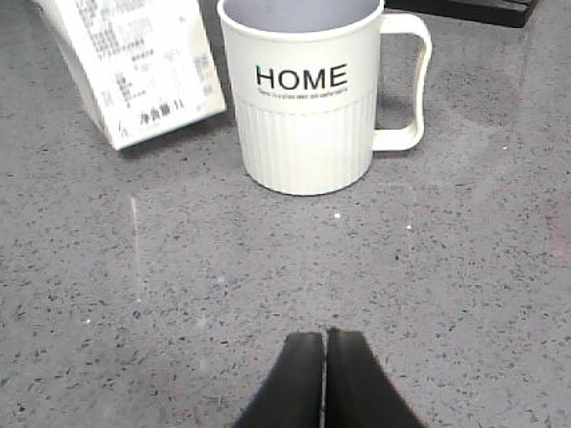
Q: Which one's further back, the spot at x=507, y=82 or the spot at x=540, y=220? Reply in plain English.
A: My answer is the spot at x=507, y=82.
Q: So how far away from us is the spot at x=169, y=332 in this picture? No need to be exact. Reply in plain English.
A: It's 298 mm away.
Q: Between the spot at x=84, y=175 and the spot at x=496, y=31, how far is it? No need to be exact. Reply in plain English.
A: About 335 mm, straight-line.
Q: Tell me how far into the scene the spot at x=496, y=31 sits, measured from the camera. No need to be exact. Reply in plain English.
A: About 520 mm from the camera.
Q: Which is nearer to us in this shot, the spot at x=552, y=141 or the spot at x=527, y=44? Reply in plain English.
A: The spot at x=552, y=141 is the nearer one.
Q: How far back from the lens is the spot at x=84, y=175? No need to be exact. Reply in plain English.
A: The spot at x=84, y=175 sits about 397 mm away.
